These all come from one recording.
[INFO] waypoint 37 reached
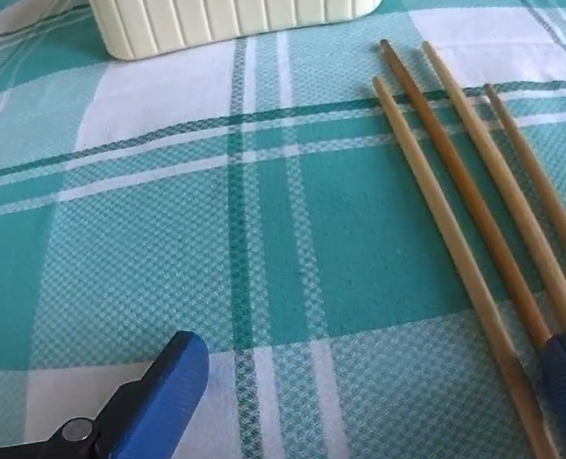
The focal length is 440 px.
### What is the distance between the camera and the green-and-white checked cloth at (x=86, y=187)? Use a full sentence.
By my estimate, the green-and-white checked cloth at (x=86, y=187) is 17.2 centimeters from the camera.

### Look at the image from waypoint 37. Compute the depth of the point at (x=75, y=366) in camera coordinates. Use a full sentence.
By my estimate, the point at (x=75, y=366) is 12.8 centimeters from the camera.

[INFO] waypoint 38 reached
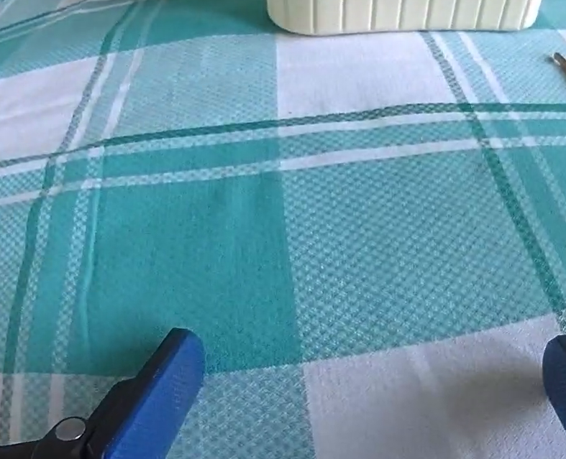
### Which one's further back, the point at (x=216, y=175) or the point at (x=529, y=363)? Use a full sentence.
Comparing the point at (x=529, y=363) and the point at (x=216, y=175), the more distant object is the point at (x=216, y=175).

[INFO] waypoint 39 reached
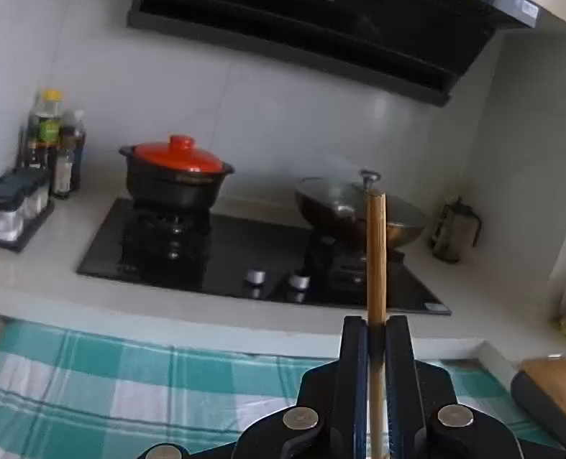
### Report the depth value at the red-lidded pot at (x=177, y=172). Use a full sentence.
The range from the camera to the red-lidded pot at (x=177, y=172) is 82.9 centimeters.

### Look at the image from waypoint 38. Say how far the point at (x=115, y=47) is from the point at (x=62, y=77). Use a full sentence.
Taking depth into account, the point at (x=115, y=47) and the point at (x=62, y=77) are 3.5 centimeters apart.

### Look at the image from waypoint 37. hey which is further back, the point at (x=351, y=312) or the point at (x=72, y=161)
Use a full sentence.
Seen from the camera, of the point at (x=351, y=312) and the point at (x=72, y=161) the further one is the point at (x=72, y=161).

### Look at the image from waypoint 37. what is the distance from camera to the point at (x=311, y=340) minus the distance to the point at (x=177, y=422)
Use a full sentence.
The offset in depth of the point at (x=311, y=340) relative to the point at (x=177, y=422) is 2.4 centimeters.

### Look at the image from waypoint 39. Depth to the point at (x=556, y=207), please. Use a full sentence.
The distance between the lens and the point at (x=556, y=207) is 92.7 centimeters.

